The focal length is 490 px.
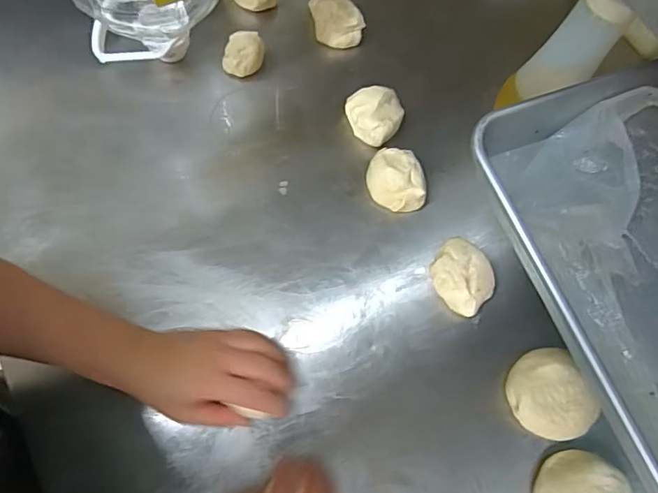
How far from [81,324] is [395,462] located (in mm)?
287

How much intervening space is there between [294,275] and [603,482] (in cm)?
33.1

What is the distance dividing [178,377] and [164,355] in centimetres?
2.1

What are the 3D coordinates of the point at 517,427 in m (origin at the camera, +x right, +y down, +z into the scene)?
(0.177, 0.170, 0.463)

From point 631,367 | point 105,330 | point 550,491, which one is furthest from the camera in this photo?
point 550,491

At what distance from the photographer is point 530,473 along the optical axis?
446mm

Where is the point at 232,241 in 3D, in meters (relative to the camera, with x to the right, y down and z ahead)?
(-0.098, -0.005, 0.501)

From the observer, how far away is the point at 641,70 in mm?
375

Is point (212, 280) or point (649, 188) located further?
point (212, 280)

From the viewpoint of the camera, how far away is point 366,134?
533 mm

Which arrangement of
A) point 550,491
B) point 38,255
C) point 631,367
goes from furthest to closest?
1. point 38,255
2. point 550,491
3. point 631,367

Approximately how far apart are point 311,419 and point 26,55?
0.53m

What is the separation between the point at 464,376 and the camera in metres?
0.47

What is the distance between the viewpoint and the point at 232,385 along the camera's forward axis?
40.6 centimetres

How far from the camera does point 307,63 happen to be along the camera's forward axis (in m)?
0.59

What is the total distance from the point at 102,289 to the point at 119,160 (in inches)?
5.80

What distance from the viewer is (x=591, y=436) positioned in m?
0.46

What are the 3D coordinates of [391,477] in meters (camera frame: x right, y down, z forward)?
(0.055, 0.203, 0.431)

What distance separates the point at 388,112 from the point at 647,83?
0.24 m

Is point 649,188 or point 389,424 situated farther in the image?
point 389,424

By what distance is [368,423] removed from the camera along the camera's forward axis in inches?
17.76

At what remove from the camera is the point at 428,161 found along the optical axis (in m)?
0.57
